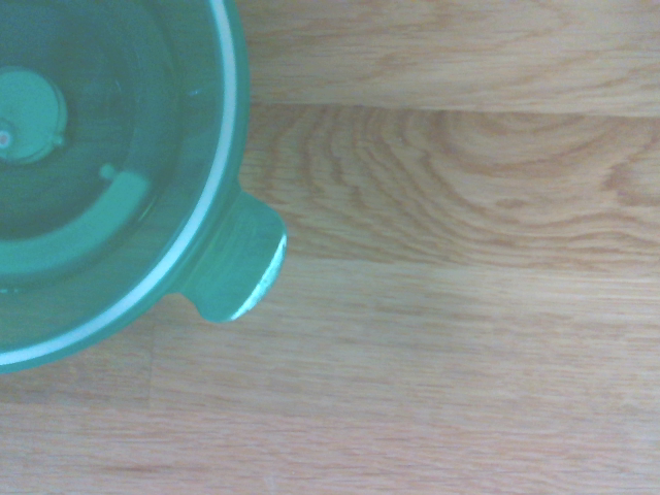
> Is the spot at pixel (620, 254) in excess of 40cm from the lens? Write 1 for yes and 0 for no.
0
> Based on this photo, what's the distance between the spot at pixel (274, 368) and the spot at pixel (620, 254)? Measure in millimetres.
119mm
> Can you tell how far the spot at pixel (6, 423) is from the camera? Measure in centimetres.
20.9cm
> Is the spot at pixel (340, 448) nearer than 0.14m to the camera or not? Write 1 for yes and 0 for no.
0
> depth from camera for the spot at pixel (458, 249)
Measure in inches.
8.2in
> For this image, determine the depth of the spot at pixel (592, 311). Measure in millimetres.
206mm
